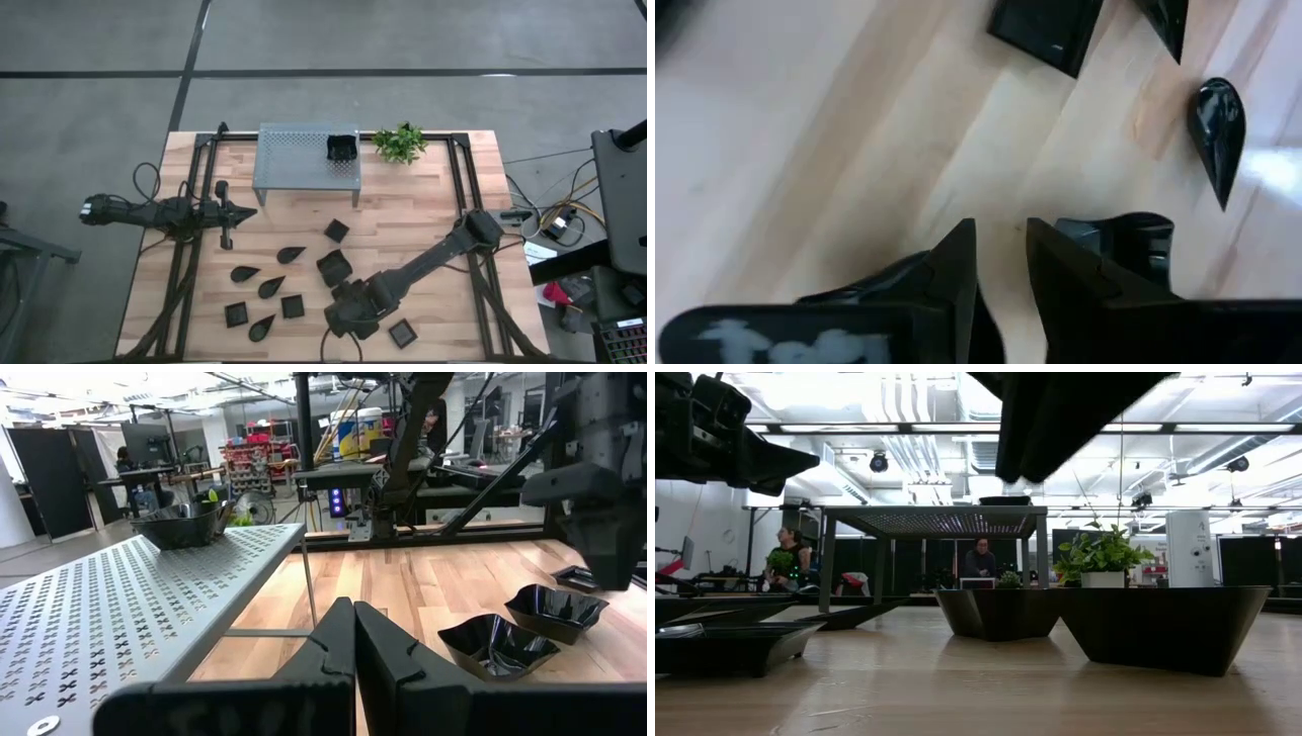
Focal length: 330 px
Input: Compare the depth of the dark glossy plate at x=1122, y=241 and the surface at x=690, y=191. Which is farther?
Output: The dark glossy plate at x=1122, y=241, by depth.
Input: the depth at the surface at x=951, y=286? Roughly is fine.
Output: Maybe 0.06 m.
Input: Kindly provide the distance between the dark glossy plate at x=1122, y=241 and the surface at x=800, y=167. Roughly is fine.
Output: ~0.19 m
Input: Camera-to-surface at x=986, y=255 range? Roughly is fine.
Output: Depth: 0.20 m.
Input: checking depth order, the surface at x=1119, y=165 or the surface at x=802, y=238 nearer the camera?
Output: The nearer one is the surface at x=802, y=238.
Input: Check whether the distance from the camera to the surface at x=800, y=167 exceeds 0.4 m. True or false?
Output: False.
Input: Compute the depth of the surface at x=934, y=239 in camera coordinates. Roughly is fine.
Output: Somewhere near 0.19 m.
